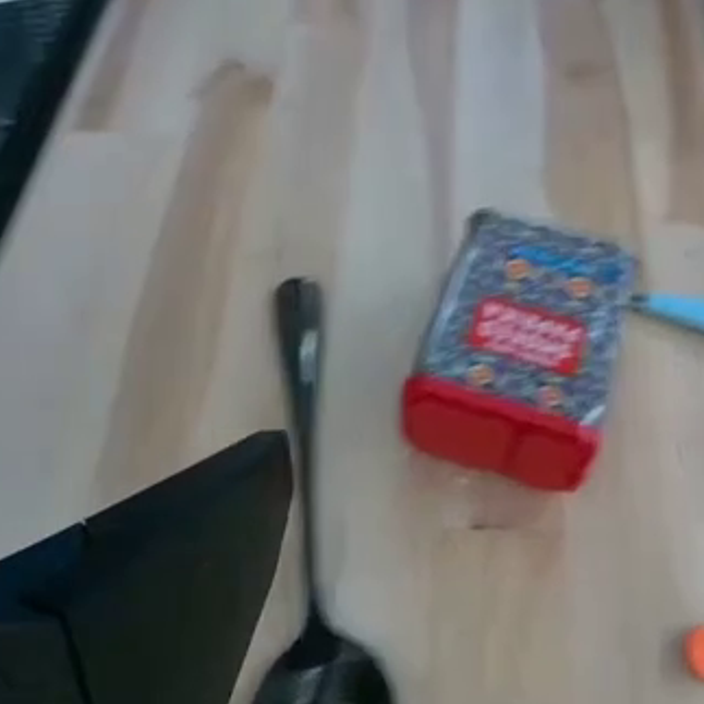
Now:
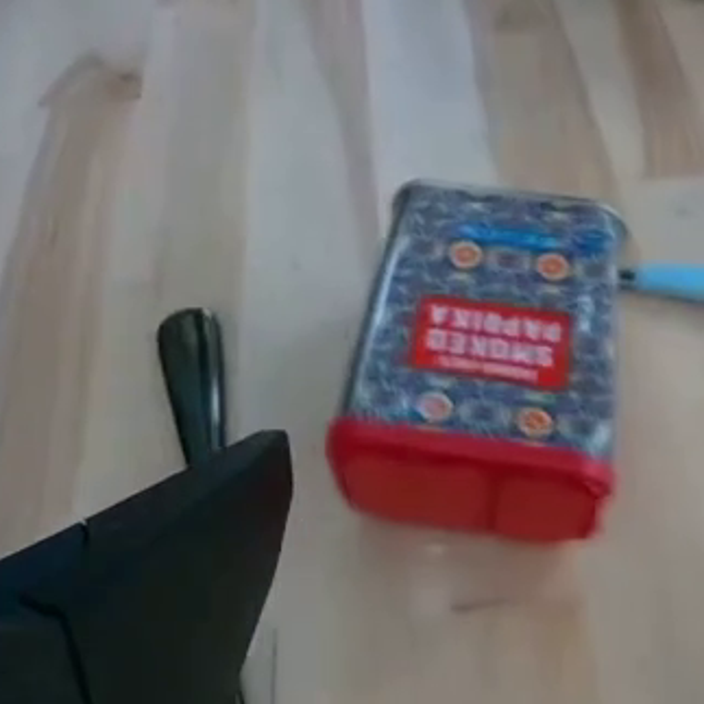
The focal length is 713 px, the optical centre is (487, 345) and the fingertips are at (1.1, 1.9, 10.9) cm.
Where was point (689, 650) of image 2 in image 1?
[637, 583]
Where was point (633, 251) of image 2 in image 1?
[646, 280]
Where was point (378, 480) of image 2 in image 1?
[433, 422]
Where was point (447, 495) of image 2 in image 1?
[480, 440]
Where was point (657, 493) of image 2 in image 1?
[635, 464]
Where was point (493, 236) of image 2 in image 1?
[540, 258]
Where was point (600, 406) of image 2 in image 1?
[598, 393]
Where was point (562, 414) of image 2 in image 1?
[571, 394]
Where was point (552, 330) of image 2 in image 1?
[573, 332]
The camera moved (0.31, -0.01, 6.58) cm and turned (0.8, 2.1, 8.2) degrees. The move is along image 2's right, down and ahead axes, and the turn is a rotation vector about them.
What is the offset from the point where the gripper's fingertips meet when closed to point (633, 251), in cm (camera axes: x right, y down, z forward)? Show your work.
In image 1: (646, 280)
Lens distortion: small
Corrected for the turn = (646, 280) rotated by (-0.8, -2.1, -8.2) degrees = (609, 270)
Shift in x = 609 - 633 = -24 px
Pixels from centre = 609 - 487 = 122 px
Depth = (focal length * move right - pixels from centre * move ahead) / shift = (713 * 0.31 - 122 * 6.58) / (-24) = (221.03 - 802.76) / (-24) = -581.73 / (-24) = 24.2 cm
Right of the camera = (x - centre x) * depth / focal length = (633 - 487) * 24.2 / 713 = 5.0 cm
Down from the camera = (y - centre y) * depth / focal length = (251 - 345) * 24.2 / 713 = -3.2 cm
Offset = (right, down, depth) - fingertips = (5.0, -3.2, 24.2) - (1.1, 1.9, 10.9) = (3.9, -5.1, 13.3) cm
Is that point where the fingertips would close? no
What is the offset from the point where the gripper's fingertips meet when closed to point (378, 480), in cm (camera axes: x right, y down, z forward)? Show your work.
In image 1: (433, 422)
Lens distortion: small
Corrected for the turn = (433, 422) rotated by (-0.8, -2.1, -8.2) degrees = (419, 441)
Shift in x = 419 - 378 = 41 px
Pixels from centre = 419 - 487 = -68 px
Depth = (focal length * move right - pixels from centre * move ahead) / shift = (713 * 0.31 - (-68) * 6.58) / 41 = (221.03 - (-447.44)) / 41 = 668.47 / 41 = 16.3 cm
Right of the camera = (x - centre x) * depth / focal length = (378 - 487) * 16.3 / 713 = -2.5 cm
Down from the camera = (y - centre y) * depth / focal length = (480 - 345) * 16.3 / 713 = 3.1 cm
Offset = (right, down, depth) - fingertips = (-2.5, 3.1, 16.3) - (1.1, 1.9, 10.9) = (-3.6, 1.2, 5.4) cm
Is that point where the fingertips would close? no
